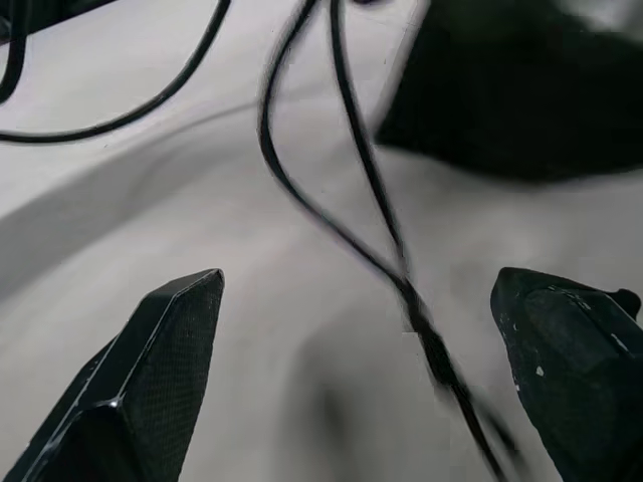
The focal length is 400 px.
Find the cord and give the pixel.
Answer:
[335,225]

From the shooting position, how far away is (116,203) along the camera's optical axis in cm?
20.1

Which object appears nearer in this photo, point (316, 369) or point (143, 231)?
point (316, 369)

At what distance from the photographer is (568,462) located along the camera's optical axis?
68 mm

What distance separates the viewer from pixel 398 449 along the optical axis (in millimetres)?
98

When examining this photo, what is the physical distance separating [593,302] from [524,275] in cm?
1.8

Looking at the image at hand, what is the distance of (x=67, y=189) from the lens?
0.714 feet

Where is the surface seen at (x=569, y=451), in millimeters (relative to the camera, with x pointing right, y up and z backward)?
(44, -37, -68)

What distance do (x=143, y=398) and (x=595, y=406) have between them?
7.2 cm

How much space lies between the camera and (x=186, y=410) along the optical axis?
2.93 inches

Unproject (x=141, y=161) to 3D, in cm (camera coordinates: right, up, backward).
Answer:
(-10.0, 4.5, -22.1)

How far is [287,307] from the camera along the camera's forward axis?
5.26 inches

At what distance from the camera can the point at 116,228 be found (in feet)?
0.615

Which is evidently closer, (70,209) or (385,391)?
(385,391)

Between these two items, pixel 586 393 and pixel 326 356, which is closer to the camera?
pixel 586 393

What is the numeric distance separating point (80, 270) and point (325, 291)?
11.3 cm

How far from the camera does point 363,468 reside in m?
0.099
